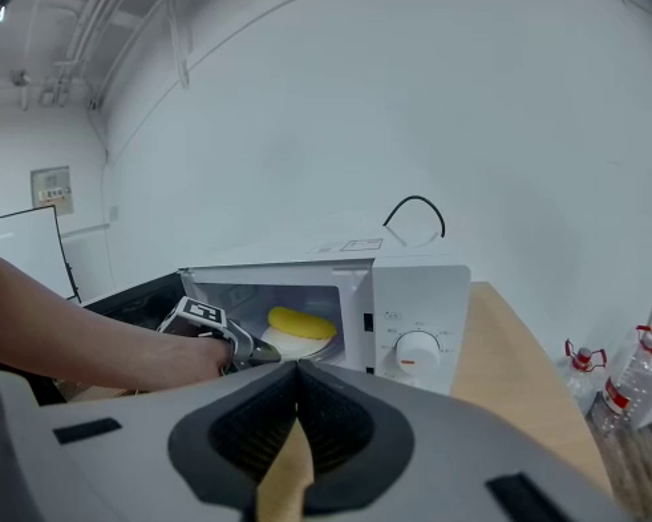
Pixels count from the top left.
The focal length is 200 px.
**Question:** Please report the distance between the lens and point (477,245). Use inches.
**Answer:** 23.4

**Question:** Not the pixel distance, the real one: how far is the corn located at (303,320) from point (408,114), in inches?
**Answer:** 27.1

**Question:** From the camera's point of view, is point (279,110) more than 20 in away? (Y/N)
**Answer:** Y

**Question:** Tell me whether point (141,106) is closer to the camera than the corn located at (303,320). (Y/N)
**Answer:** N

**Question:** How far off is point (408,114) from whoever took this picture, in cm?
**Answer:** 55.2

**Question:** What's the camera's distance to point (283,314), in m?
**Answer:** 0.395

